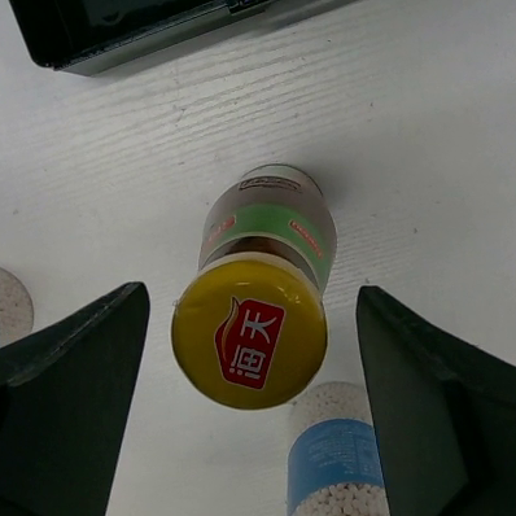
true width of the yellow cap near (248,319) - 0.03m
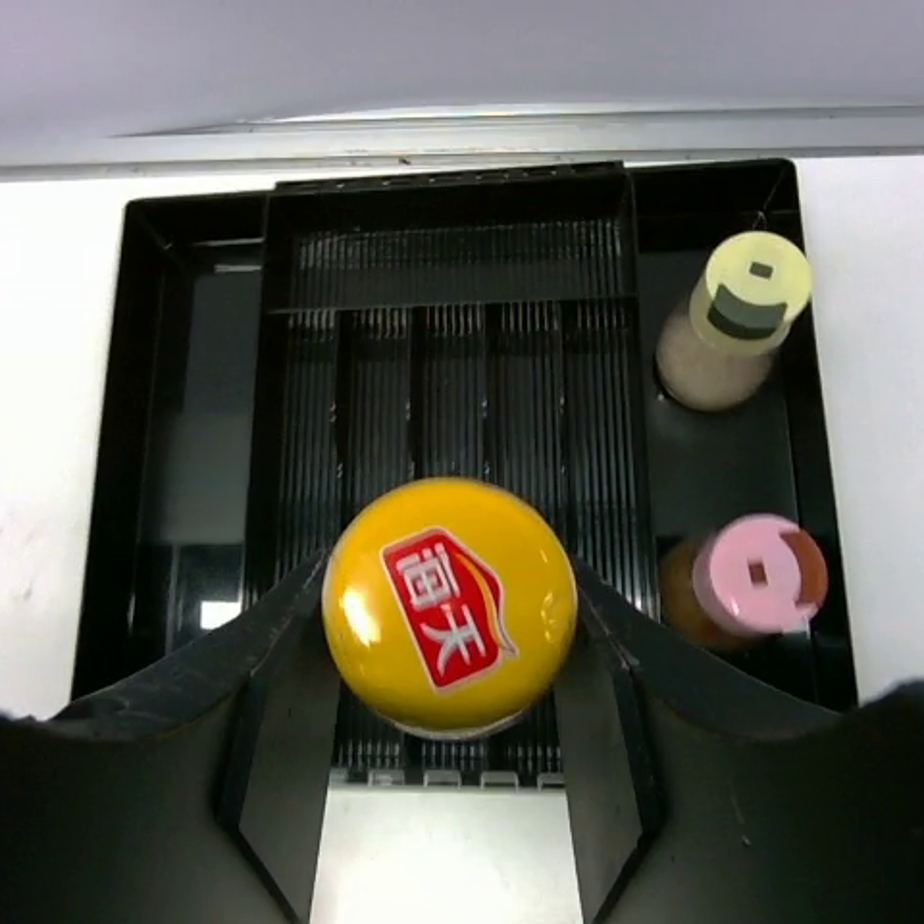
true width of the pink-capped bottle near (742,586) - 0.05m
